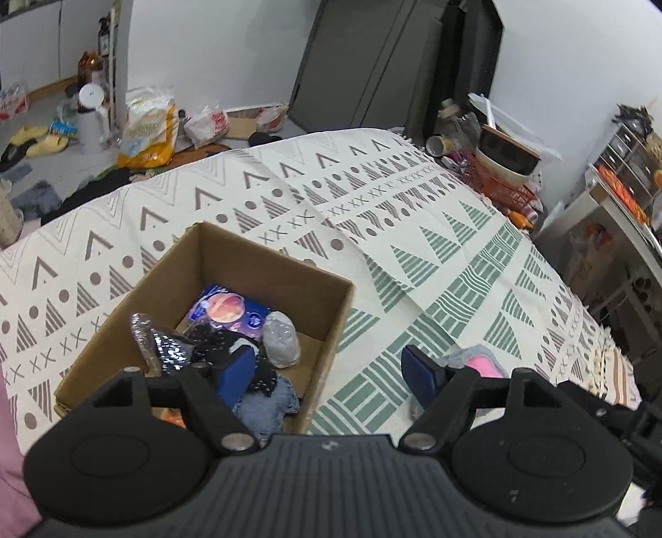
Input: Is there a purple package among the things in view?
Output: Yes, there is a purple package in view.
Input: Is the spot at pixel (398, 168) out past 60 inches from the camera?
Output: no
Input: What distance is the spot at pixel (154, 72) from the camera at? Reply in plain English.
Output: The distance from the camera to the spot at pixel (154, 72) is 35.7 inches.
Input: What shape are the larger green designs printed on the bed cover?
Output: Many of the larger green designs are triangles.
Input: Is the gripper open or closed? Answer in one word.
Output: Open
Input: camera distance: the spot seen at (143, 335) less than the open box seen at (265, 264)?
Output: yes
